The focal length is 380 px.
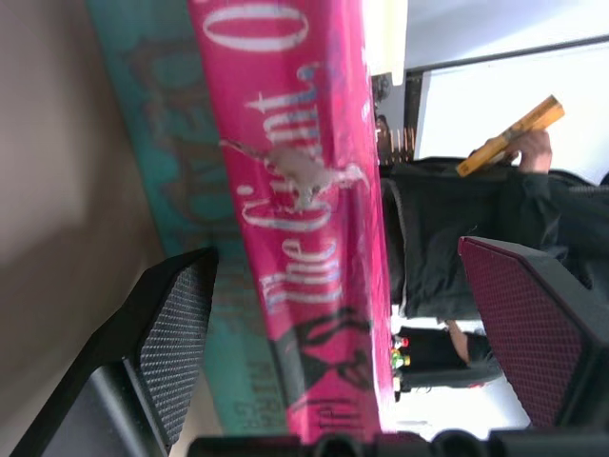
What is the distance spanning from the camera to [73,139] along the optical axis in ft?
0.262

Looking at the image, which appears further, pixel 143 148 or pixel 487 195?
pixel 487 195

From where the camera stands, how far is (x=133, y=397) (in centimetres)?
6.3

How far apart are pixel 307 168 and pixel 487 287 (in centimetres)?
5.8

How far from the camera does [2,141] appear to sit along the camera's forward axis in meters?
0.064

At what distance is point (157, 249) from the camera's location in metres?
0.111

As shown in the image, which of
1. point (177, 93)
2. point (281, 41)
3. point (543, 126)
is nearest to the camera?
point (281, 41)

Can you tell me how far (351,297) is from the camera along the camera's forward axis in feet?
0.283

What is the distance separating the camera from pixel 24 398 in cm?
6.8

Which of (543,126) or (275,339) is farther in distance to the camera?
(543,126)

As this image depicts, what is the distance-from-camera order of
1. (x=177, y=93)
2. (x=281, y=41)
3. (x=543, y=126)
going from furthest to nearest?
(x=543, y=126) → (x=177, y=93) → (x=281, y=41)

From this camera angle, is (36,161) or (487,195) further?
(487,195)

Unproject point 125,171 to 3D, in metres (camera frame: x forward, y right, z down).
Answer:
(0.097, -0.047, -0.015)

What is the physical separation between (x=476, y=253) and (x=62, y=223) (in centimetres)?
10.1

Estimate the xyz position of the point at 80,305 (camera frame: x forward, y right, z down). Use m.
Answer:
(0.081, -0.049, 0.016)

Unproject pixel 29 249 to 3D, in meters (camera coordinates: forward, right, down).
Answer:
(0.070, -0.052, 0.004)

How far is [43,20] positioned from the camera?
74 mm

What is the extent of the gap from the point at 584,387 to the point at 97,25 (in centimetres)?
12.4

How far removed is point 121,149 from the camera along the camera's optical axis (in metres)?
0.096

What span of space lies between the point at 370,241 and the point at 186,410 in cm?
5.4

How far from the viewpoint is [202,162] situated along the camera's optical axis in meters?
0.095

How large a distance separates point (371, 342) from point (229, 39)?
0.073 metres
